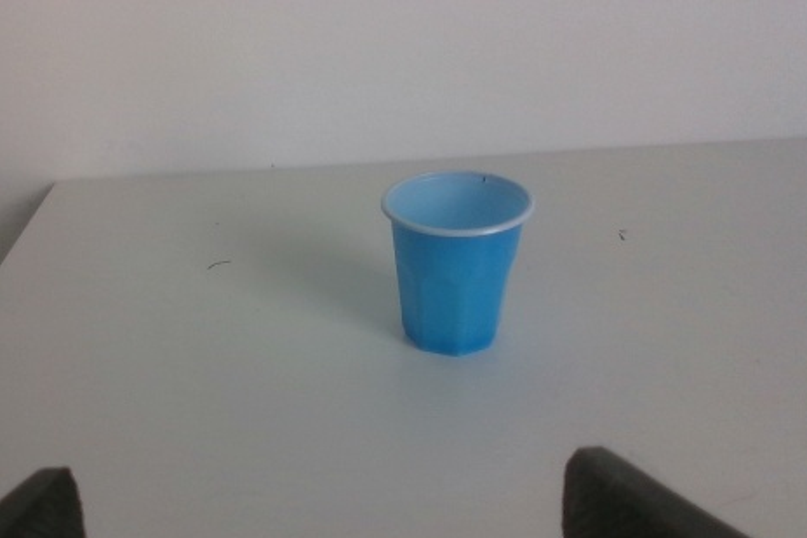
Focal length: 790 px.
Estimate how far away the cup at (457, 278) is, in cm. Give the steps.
Real size: about 9.6 cm
Edge pixels: (457, 171), (457, 354)
Size in the image = 354 - 171 = 183 px
Depth = focal length * real size / size in the image = 790 * 9.6 / 183 = 41.4 cm
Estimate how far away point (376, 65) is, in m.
0.598
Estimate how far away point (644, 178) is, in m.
0.596
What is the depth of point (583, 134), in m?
0.623
